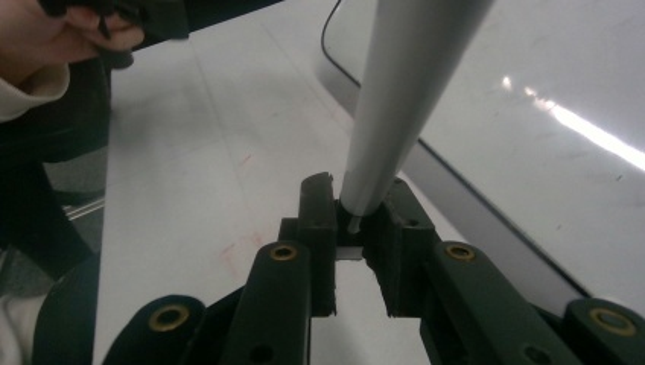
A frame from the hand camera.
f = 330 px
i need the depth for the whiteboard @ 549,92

15.7 cm or so.

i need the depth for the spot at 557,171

14.8 cm or so.

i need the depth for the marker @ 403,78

4.7 cm or so.

